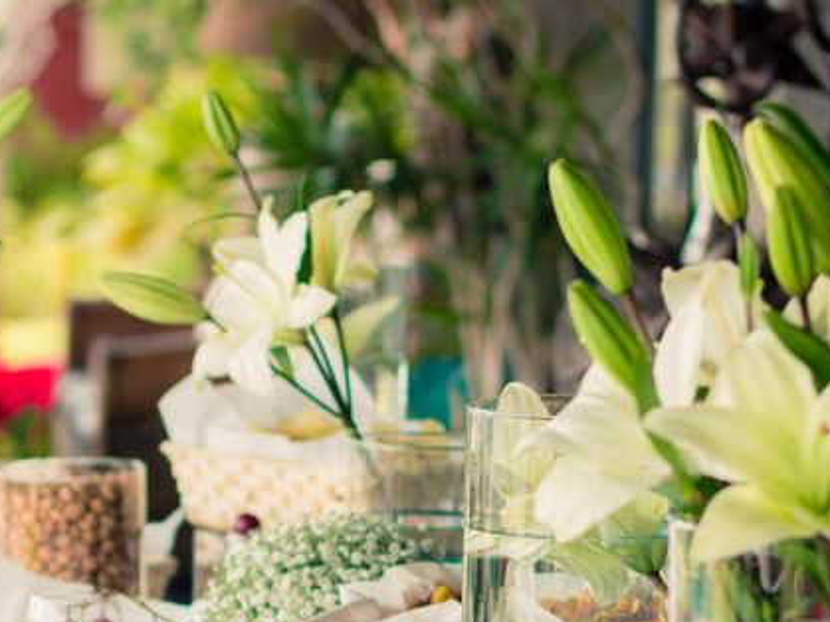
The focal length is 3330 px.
Operator: What is the depth value of the woven wicker basket at pixel <256, 488>?
A: 5.6 feet
B: 8.8 feet
C: 3.6 feet
D: 13.7 feet
Robot: B
Operator: What's the camera's distance to the point at <254, 363>?
A: 0.9 feet
B: 3.7 feet
C: 7.4 feet
D: 1.8 feet
Robot: C
Operator: Give the depth of the clear glass cylinder vase at pixel <549, 585> relative to the camera.
A: 6.4 feet
B: 2.0 feet
C: 3.6 feet
D: 1.1 feet
Robot: A
Operator: From the viewpoint of this shot, is the roasted nut in jar under 10 feet away?
A: No
B: Yes
Robot: B
Operator: Report the depth value at the point at <747, 476>.
A: 3.0 feet
B: 5.0 feet
Robot: B
